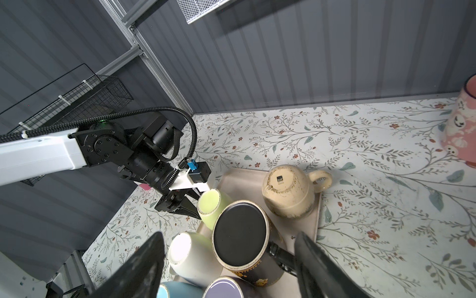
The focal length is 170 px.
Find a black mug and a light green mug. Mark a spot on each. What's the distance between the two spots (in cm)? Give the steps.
Black mug: at (250, 251), depth ≈ 23.8 cm
Light green mug: at (214, 201), depth ≈ 34.2 cm
Offset in the image plane ≈ 7.2 cm
Depth offset = 34.2 − 23.8 = 10.4 cm
Total distance = √(offset in the image plane² + depth offset²) = √(7.2² + 10.4²) = 12.6 cm
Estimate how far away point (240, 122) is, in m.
0.67
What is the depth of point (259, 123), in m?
0.61
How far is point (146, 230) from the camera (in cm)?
52.4
